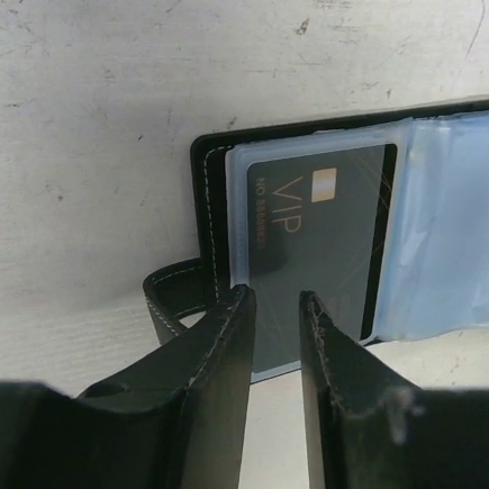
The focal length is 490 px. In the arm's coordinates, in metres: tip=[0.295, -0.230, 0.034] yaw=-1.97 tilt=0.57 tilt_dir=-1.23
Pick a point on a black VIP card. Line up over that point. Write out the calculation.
Black VIP card: at (319, 195)
Going straight down, the gripper lands at: (255, 271)
Offset right in the image ≈ 0.024 m
Offset up in the image ≈ 0.024 m
Image right, in the arm's axes = (cos(yaw), sin(yaw)) = (cos(-1.97), sin(-1.97)) = (-0.389, -0.921)
Image up, in the arm's axes = (-sin(yaw), cos(yaw)) = (0.921, -0.389)
Move = offset right × image right + offset up × image up = 0.024 × (-0.389, -0.921) + 0.024 × (0.921, -0.389) = (0.013, -0.031) m
Target = tip + move = (0.295, -0.230) + (0.013, -0.031) = (0.308, -0.261) m
Distance to move = √(0.013² + (-0.031)²) = 0.034 m
Lined up to begin with (within 0.02 m)? 0.034 ≥ 0.02, so no
